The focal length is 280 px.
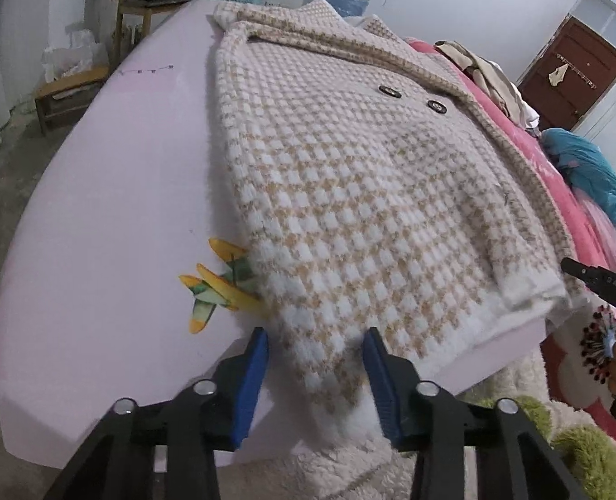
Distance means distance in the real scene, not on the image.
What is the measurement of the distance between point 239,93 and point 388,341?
7.06 inches

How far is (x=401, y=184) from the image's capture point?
0.567 ft

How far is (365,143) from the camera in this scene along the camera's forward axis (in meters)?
0.176

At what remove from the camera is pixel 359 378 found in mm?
109

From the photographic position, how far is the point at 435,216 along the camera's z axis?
0.166m

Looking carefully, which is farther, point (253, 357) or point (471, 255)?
point (471, 255)

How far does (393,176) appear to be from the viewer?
0.173m

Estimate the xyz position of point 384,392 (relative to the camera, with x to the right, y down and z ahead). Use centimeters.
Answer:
(2.4, 4.5, 7.8)

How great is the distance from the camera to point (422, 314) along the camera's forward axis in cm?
13.0

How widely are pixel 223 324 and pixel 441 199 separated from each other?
0.157 m

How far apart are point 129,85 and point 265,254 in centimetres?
19.3

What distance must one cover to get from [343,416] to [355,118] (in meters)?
0.201

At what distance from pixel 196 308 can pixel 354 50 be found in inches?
14.12

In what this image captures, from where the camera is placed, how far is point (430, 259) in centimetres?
14.4

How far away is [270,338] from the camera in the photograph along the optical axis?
11.7 centimetres

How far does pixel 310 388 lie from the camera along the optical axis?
10.5cm

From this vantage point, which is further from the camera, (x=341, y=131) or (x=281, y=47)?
(x=281, y=47)

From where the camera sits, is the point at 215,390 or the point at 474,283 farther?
the point at 474,283

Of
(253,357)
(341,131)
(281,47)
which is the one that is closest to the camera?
(253,357)

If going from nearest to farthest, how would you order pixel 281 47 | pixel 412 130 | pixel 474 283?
pixel 474 283 → pixel 412 130 → pixel 281 47

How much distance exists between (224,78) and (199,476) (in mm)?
226

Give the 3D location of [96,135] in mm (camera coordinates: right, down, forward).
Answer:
(-137, -77, 131)

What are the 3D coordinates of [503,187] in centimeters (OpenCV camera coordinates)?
(20.8, -7.1, 24.0)
